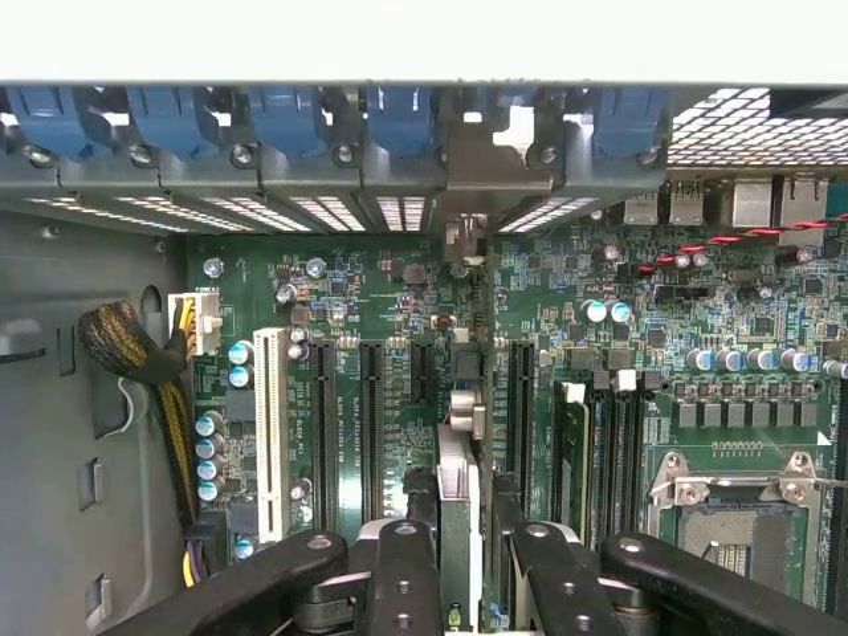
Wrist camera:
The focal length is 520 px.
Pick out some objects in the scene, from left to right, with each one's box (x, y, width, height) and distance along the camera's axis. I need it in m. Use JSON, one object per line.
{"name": "black braided cable bundle", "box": [80, 301, 119, 228], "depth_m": 0.147}
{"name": "green motherboard", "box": [188, 220, 660, 387], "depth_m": 0.221}

